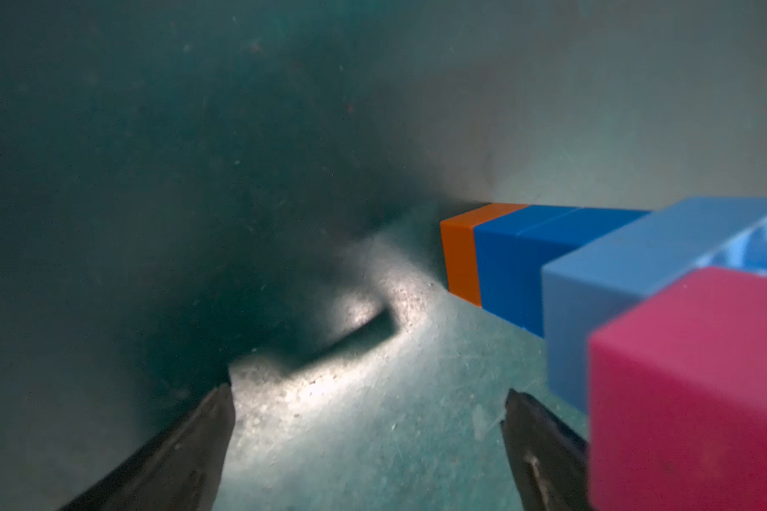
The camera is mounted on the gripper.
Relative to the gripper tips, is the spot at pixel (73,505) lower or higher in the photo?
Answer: The spot at pixel (73,505) is lower in the photo.
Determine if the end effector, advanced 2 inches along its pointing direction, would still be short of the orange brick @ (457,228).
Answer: No.
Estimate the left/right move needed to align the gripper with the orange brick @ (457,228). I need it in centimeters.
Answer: About 3 centimeters right.
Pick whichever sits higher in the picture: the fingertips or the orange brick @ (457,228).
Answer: The orange brick @ (457,228) is higher in the picture.
